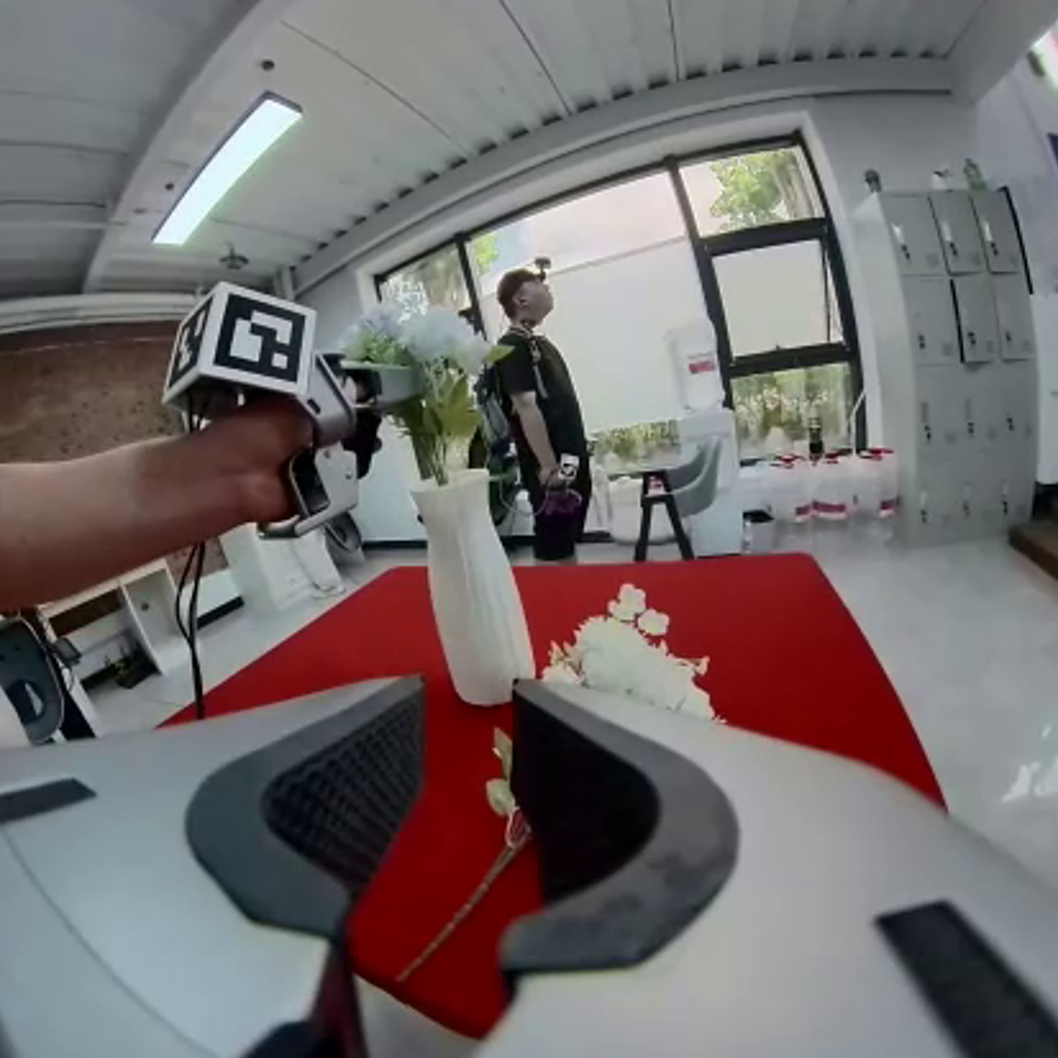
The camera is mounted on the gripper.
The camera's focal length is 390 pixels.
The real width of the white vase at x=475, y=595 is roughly 3.2in.
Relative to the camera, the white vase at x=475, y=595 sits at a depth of 14.0in.
